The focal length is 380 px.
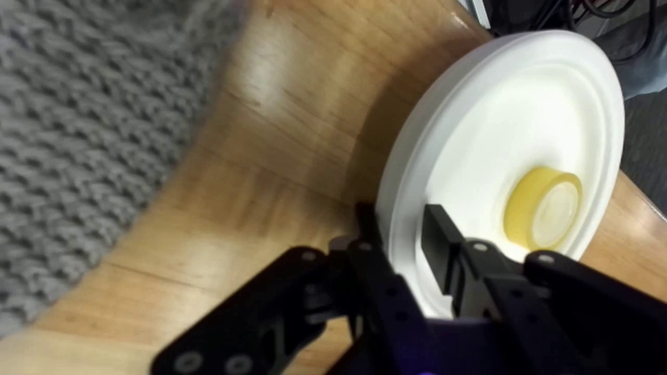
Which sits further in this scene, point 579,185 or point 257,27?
point 579,185

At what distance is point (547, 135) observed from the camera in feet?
0.620

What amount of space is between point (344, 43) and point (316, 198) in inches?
2.43

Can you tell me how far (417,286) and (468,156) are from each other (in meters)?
0.063

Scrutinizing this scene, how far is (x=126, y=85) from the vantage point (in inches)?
3.97

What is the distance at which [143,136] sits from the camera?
0.345 ft

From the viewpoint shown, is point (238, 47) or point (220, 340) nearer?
point (220, 340)

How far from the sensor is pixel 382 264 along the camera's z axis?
0.115 meters

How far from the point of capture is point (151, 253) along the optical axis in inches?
5.29

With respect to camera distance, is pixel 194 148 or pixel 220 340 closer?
pixel 220 340

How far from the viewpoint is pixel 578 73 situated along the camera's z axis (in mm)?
170

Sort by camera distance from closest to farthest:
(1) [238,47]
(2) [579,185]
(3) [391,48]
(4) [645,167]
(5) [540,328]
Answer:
(5) [540,328], (1) [238,47], (3) [391,48], (2) [579,185], (4) [645,167]

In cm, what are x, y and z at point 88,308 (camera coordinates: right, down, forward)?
(-8.3, 4.1, 13.0)

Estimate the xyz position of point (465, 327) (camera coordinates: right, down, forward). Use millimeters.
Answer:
(32, 34, 93)

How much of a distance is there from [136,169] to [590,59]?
0.183 m

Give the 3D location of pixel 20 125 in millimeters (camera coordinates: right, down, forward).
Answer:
(-78, -16, 95)

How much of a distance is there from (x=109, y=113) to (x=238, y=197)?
0.054m

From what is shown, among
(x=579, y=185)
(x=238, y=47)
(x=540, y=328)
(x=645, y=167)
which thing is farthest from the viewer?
(x=645, y=167)

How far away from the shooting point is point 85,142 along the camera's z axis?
0.101 metres

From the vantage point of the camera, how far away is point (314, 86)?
14.4cm

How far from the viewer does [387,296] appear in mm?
93

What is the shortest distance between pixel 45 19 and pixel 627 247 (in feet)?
1.240

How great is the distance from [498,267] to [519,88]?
0.302 ft
